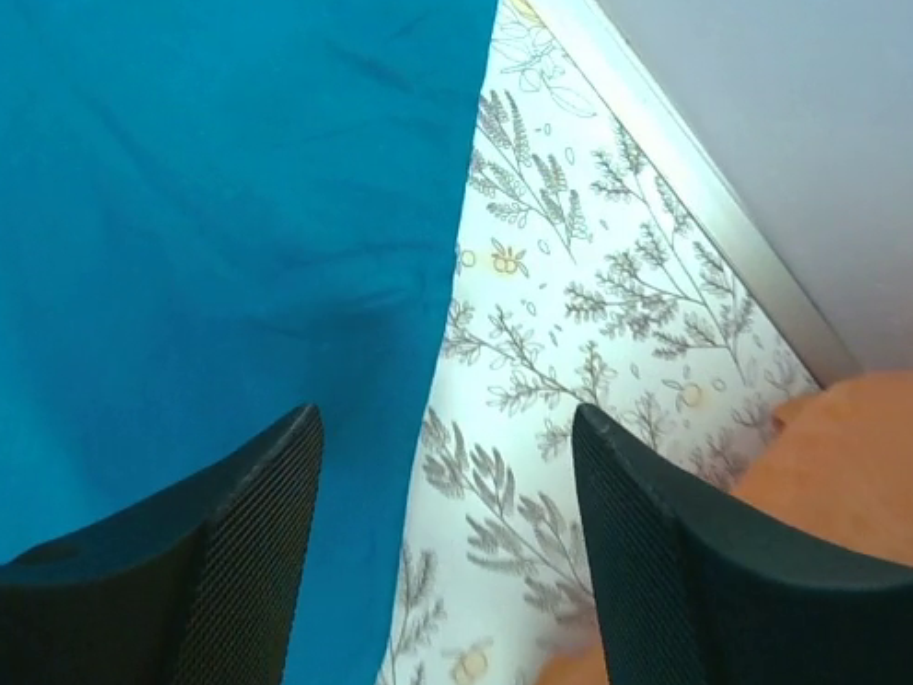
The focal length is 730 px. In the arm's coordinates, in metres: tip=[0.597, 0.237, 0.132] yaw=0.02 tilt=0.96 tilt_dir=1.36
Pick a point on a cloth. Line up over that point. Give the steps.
Cloth: pixel (170, 107)
Going straight down, the gripper lands at: (354, 398)
Gap right in the image: about -0.061 m
Gap up in the image: about 0.094 m
Image right, in the arm's axes = (cos(yaw), sin(yaw)) = (cos(0.02), sin(0.02)) = (1.000, 0.020)
Image up, in the arm's axes = (-sin(yaw), cos(yaw)) = (-0.020, 1.000)
Move = gap right * image right + gap up * image up = -0.061 * (1.000, 0.020) + 0.094 * (-0.020, 1.000) = (-0.063, 0.093) m
Target = tip + move = (0.597, 0.237) + (-0.063, 0.093) = (0.534, 0.330) m
Length of the move = sqrt((-0.063)^2 + 0.093^2) = 0.112 m
Lined up before moving (within 0.02 m)? 0.112 >= 0.02, so no
